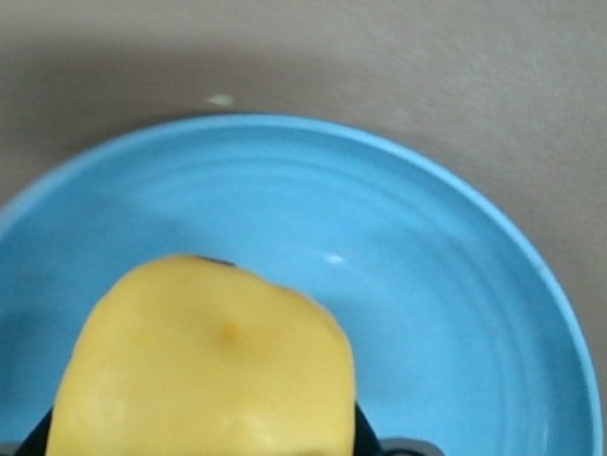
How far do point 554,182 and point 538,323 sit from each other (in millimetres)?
44

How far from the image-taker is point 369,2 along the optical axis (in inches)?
7.88

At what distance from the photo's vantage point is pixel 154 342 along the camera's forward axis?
0.396 ft

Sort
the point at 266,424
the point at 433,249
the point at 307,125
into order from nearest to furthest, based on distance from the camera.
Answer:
1. the point at 266,424
2. the point at 307,125
3. the point at 433,249

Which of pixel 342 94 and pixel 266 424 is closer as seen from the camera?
pixel 266 424

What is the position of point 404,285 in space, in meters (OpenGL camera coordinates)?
(0.032, -0.018, -0.217)

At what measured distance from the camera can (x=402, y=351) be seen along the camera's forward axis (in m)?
0.224

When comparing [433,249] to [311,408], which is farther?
[433,249]

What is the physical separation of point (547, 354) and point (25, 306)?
6.42 inches

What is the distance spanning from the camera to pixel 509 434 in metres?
0.226

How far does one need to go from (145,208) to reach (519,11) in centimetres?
13.0

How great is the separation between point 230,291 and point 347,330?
9.8 centimetres

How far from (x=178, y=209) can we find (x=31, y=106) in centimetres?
5.7

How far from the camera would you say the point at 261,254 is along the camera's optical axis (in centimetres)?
21.4

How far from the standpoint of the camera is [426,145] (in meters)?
0.211

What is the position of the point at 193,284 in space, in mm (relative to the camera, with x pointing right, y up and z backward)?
(-21, -11, -130)

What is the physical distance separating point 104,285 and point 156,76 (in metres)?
0.068

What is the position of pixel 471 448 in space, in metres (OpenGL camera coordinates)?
(0.054, -0.071, -0.230)

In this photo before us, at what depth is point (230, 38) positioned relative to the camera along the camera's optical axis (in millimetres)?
200

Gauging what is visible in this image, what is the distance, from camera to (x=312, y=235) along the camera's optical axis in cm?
21.2

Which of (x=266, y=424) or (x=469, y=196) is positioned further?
(x=469, y=196)

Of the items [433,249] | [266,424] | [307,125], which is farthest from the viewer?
[433,249]

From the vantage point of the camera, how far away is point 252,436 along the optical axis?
0.377 ft
